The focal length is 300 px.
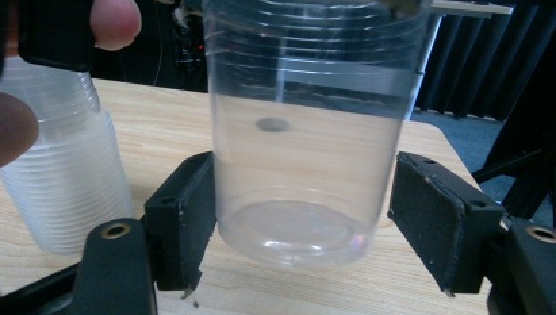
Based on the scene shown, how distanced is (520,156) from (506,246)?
1.371m

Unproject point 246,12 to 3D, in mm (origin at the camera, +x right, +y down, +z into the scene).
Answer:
(-7, -34, 70)

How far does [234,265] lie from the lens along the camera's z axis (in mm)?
217

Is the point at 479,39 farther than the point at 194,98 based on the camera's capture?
Yes

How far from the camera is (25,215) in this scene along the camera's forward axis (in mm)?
196

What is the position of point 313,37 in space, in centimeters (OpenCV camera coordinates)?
(0.8, -2.9, 7.0)

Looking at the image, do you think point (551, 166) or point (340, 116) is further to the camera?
point (551, 166)

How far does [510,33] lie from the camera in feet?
5.828

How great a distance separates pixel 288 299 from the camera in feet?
0.646

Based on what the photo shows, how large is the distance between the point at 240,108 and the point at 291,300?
0.161m

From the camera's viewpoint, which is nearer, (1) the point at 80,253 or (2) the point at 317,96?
(2) the point at 317,96

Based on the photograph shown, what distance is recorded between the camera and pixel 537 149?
1099 millimetres

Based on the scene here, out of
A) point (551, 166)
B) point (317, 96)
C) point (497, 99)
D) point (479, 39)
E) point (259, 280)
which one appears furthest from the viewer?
point (497, 99)

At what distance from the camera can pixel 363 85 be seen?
76 millimetres

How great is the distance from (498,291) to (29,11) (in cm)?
13.9

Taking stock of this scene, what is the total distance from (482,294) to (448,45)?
208.1cm

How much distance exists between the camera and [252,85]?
7.7 centimetres

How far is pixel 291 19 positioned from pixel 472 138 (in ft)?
6.876

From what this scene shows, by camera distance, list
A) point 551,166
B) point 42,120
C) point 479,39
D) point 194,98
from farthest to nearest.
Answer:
point 479,39 > point 551,166 > point 194,98 > point 42,120

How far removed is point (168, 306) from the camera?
7.34 inches

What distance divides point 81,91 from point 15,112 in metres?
0.112

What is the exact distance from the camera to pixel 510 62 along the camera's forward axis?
1.850m

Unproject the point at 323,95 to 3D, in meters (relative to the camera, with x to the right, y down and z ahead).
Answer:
(0.012, -0.016, 0.077)
